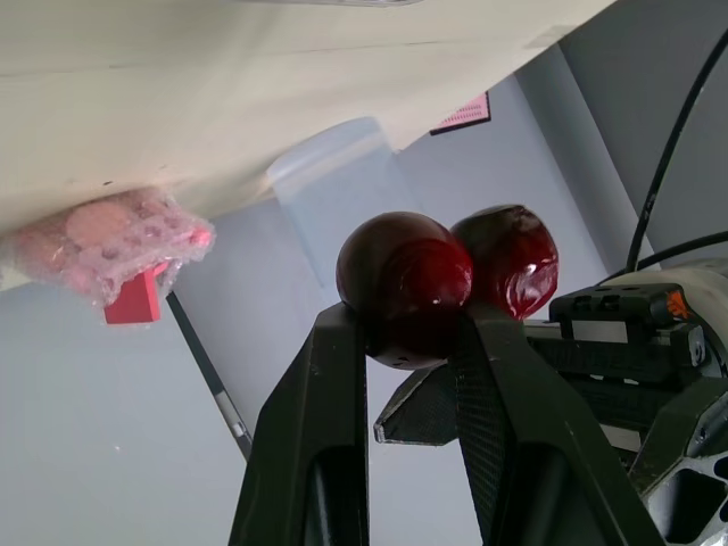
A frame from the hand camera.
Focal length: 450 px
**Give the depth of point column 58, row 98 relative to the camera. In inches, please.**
approximately 8.6 inches

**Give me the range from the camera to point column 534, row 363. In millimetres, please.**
approximately 70 millimetres

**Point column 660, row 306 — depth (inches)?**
approximately 5.3 inches

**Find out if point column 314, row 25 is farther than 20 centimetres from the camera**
yes

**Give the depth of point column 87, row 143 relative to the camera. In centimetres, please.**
approximately 27.4 centimetres

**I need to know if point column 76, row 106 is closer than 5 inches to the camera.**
no

